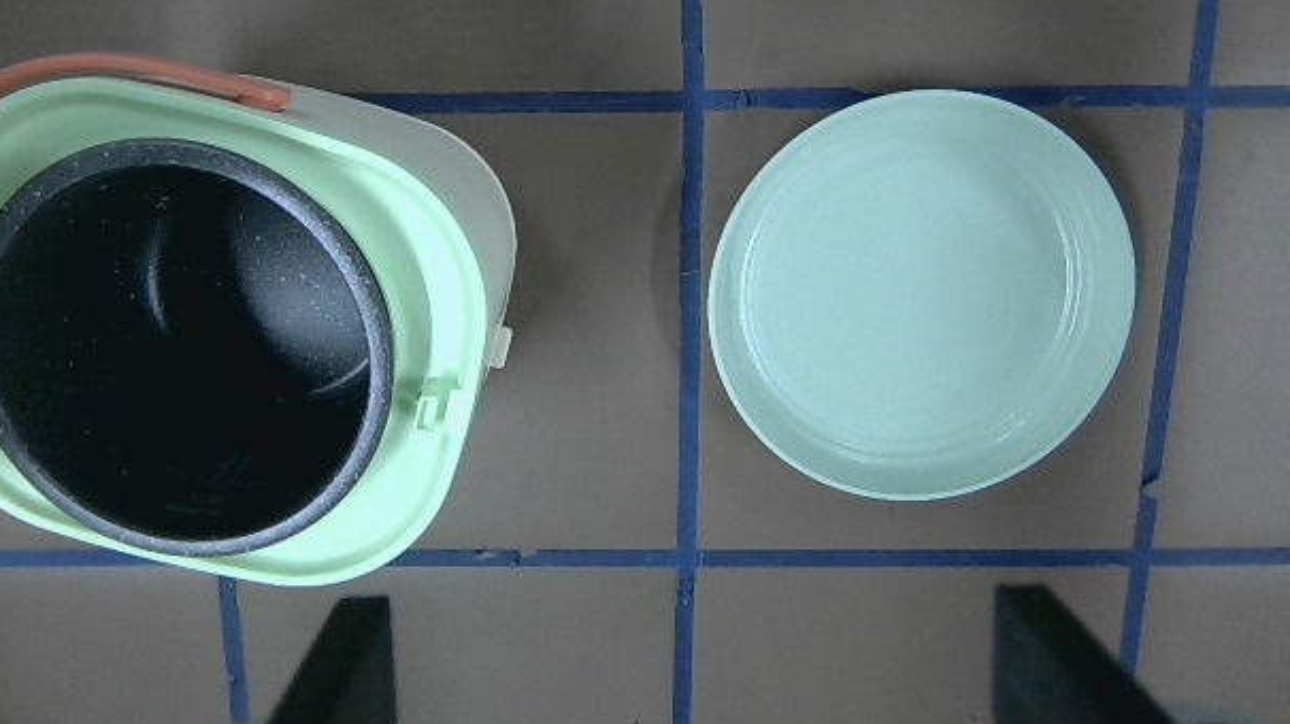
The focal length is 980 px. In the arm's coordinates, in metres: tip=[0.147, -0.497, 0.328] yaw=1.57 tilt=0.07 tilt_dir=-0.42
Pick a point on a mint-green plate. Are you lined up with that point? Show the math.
Mint-green plate: pixel (922, 286)
Where the gripper would land: (658, 264)
Error right in the image ≈ 0.130 m
Error up in the image ≈ -0.012 m
Image right, in the arm's axes = (cos(yaw), sin(yaw)) = (cos(1.57), sin(1.57)) = (0.001, 1.000)
Image up, in the arm's axes = (-sin(yaw), cos(yaw)) = (-1.000, 0.001)
Move = error right * image right + error up * image up = 0.130 * (0.001, 1.000) + (-0.012) * (-1.000, 0.001) = (0.012, 0.130) m
New position = tip + move = (0.147, -0.497) + (0.012, 0.130) = (0.159, -0.367) m
Distance to move = sqrt(0.012^2 + 0.130^2) = 0.131 m
Lined up (within 0.02 m)? 0.131 >= 0.02, so no
